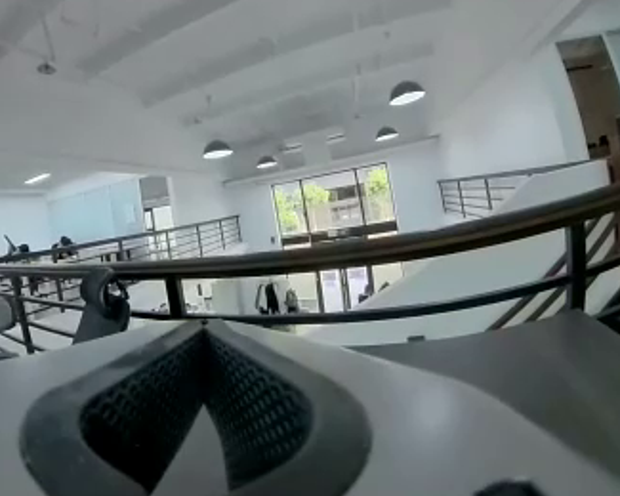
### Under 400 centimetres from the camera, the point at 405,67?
No

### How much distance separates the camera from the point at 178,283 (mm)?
About 1102 millimetres

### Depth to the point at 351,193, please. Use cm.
About 822.2 centimetres

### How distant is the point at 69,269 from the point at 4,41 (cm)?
About 351.2 centimetres

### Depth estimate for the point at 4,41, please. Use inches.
About 61.7 inches

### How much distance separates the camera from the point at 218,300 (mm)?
About 9142 millimetres

